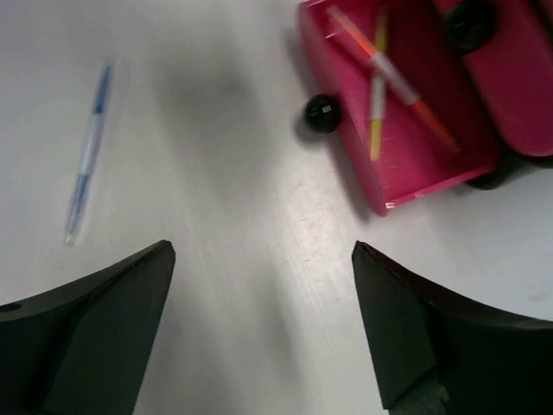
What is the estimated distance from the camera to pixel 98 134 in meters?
0.267

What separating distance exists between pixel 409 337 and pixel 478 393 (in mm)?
26

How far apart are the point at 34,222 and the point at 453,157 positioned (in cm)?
33.2

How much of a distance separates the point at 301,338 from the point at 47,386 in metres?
0.205

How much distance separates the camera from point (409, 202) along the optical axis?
0.279m

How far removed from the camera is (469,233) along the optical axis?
0.914ft

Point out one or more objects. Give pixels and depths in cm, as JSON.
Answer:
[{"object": "drawer", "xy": [406, 130], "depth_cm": 27.9}]

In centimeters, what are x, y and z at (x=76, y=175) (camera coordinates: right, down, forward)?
(-15.6, -2.9, 26.1)

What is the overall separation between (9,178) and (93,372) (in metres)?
0.242

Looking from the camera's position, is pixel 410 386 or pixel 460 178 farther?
pixel 460 178

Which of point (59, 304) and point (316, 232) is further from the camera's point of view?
point (316, 232)

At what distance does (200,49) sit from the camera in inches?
11.30

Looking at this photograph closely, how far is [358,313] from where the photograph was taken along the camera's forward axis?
0.855 ft

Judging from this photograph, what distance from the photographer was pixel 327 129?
0.838ft

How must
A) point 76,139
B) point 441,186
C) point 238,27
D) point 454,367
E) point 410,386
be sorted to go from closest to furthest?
point 454,367 < point 410,386 < point 441,186 < point 76,139 < point 238,27

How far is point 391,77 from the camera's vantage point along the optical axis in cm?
27.2

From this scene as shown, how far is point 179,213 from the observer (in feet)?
0.861

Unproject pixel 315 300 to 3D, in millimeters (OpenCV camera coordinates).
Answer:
(30, 67, 260)
